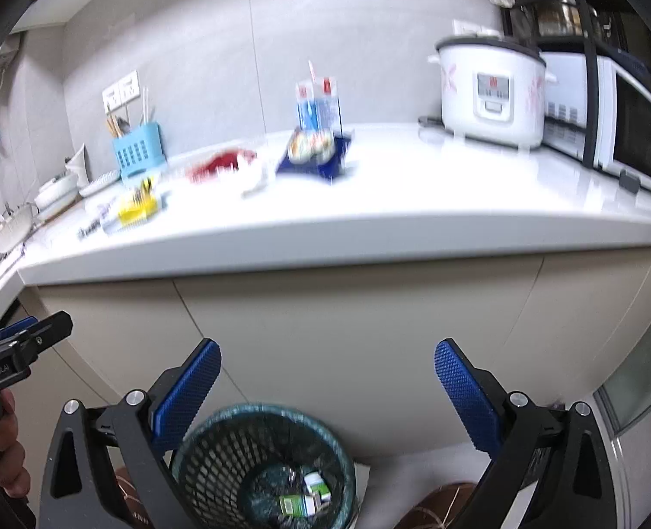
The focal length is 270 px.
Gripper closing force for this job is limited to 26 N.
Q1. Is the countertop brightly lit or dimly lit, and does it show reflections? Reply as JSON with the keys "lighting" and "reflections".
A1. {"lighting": "bright", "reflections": true}

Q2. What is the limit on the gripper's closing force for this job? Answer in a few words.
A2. 26 N

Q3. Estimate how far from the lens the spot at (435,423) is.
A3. about 44.0cm

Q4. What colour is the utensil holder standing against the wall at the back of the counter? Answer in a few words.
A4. Light blue

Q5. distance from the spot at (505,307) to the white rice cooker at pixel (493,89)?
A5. about 36.2cm

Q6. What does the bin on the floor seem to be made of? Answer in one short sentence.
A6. It seems to be made of dark plastic with a perforated, mesh-like side.

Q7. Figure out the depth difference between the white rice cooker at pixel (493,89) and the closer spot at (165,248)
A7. about 11.4cm

